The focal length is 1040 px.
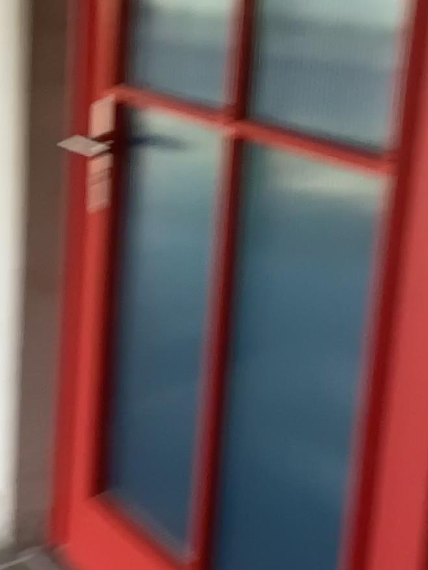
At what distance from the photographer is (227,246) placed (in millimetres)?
1827

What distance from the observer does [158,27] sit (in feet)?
7.38

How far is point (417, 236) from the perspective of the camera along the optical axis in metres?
1.46

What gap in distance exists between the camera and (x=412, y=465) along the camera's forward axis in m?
1.55

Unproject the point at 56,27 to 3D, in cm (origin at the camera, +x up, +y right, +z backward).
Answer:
(53, -32, -214)

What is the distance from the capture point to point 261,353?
1853mm

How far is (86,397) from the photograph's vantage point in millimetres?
2297

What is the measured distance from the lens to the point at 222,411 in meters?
1.94

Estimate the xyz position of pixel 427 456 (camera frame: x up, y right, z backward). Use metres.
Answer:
(-0.25, 0.31, -1.53)

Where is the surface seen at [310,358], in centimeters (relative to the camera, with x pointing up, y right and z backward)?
(-12, 16, -174)

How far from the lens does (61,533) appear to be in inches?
97.7

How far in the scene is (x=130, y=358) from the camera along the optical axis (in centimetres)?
248
